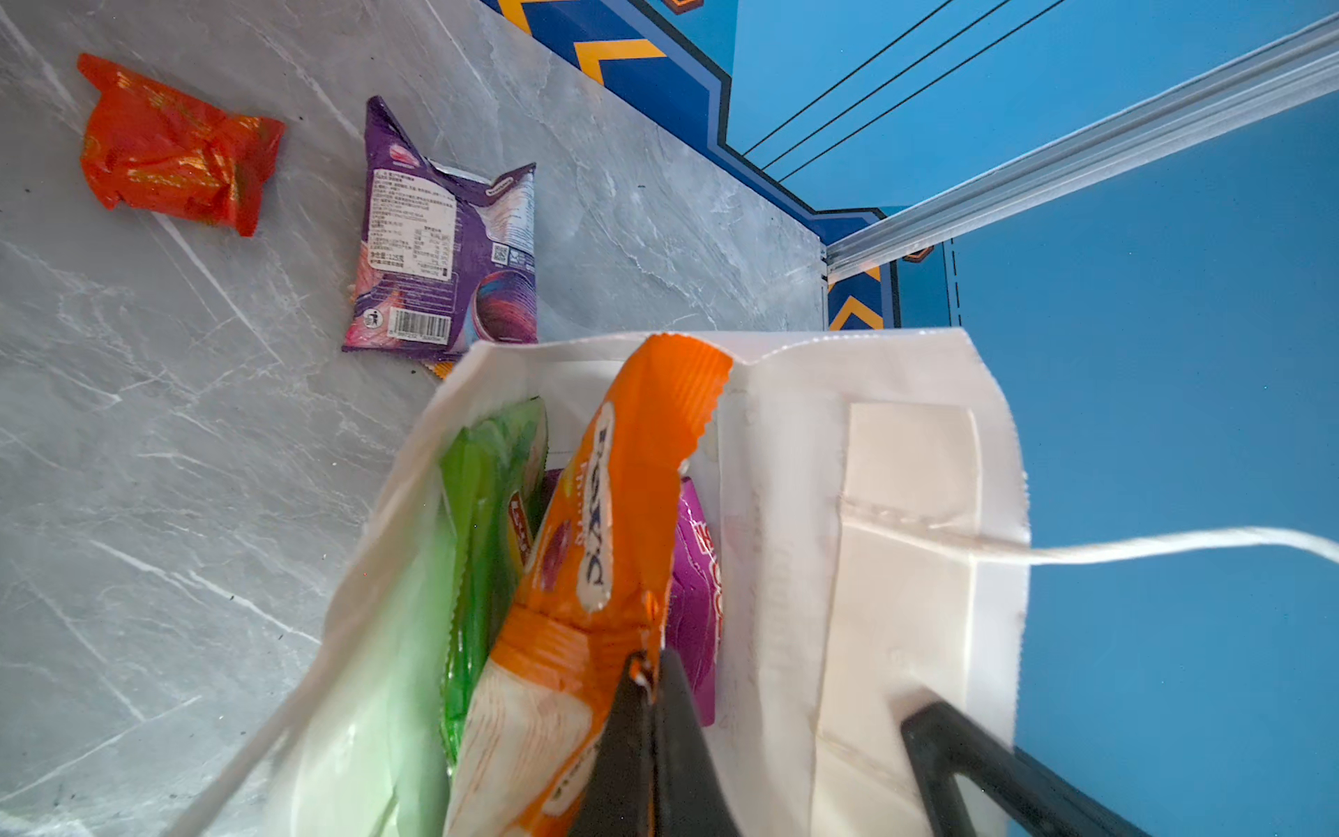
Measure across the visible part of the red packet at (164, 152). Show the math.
Physical size ~ 6.8 cm
Opposite edges: (146, 209), (183, 93)
Apparent size = sqrt((183 - 146)**2 + (209 - 93)**2) = 122 px
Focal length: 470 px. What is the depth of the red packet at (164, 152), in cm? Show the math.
Distance from the camera = focal length * physical size / apparent size = 470 * 6.8 / 122 = 26.2 cm
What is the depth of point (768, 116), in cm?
53.6
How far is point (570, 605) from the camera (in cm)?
9.6
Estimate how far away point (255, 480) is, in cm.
27.2
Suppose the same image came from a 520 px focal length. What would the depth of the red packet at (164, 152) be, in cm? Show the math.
Distance from the camera = focal length * physical size / apparent size = 520 * 6.8 / 122 = 29.0 cm
